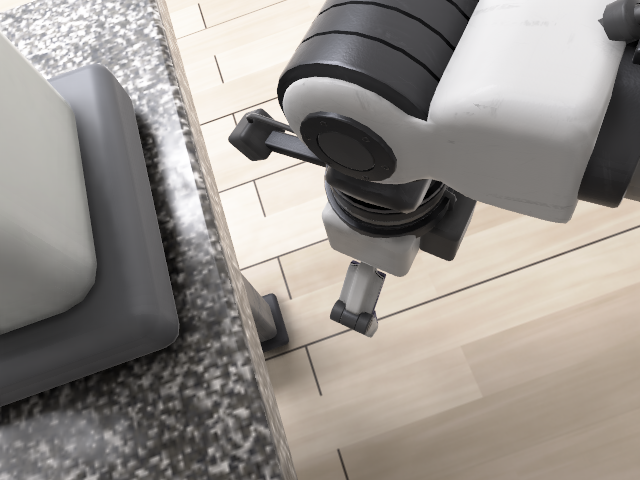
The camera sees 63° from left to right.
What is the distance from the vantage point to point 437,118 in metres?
0.163

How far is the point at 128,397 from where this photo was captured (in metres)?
0.366

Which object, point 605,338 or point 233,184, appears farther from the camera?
point 233,184

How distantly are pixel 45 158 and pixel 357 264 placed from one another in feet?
0.677

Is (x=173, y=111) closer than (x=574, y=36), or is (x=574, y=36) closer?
(x=574, y=36)

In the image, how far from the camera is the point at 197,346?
37.4 centimetres

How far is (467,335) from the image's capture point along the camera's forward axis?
118.1cm

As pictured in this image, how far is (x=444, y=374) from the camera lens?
115.5cm

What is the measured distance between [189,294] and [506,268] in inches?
39.25

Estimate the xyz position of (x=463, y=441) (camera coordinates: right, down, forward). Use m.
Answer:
(0.304, 0.427, 1.098)

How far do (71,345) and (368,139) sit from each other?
0.814ft

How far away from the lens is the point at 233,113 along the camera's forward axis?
1518 millimetres

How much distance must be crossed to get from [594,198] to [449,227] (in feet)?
0.361

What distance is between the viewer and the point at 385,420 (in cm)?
113.6

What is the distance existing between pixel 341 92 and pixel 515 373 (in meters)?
1.107

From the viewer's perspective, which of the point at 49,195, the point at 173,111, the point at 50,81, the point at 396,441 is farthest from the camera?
the point at 396,441

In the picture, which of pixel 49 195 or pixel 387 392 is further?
pixel 387 392

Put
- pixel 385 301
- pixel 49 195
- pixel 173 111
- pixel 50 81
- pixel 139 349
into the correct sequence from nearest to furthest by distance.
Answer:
pixel 49 195
pixel 139 349
pixel 50 81
pixel 173 111
pixel 385 301

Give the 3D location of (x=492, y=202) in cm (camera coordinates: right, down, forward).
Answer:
(6.3, -1.4, 19.1)

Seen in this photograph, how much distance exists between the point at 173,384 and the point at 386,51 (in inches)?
11.23

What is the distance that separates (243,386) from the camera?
35.8 cm

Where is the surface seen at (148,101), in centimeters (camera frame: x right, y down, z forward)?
(-15.5, -12.5, 46.9)

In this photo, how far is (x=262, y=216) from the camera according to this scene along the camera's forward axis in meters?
1.373
